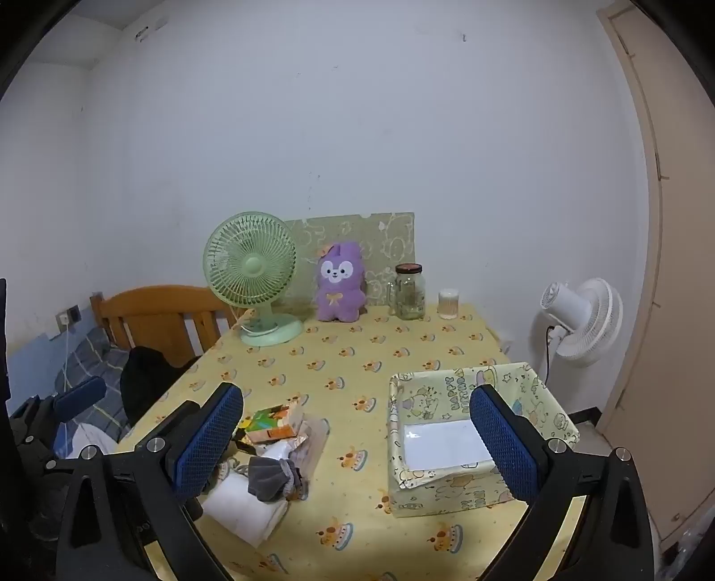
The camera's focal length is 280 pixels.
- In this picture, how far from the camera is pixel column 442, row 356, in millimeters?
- From the lens, pixel column 442, row 356 is about 548 millimeters away.
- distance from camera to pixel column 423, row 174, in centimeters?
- Looking through the camera, pixel column 423, row 174 is about 71 centimeters away.
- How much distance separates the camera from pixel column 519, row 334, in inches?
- Pixel column 519, row 334 has a depth from the camera of 34 inches.
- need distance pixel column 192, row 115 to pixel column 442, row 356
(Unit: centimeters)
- The segment joining pixel column 192, row 115 and pixel column 442, row 356 has a length of 108 centimeters.
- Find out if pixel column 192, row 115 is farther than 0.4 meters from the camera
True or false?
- true
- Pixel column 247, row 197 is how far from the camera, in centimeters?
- From where the picture was taken, pixel column 247, row 197 is about 77 centimeters away.
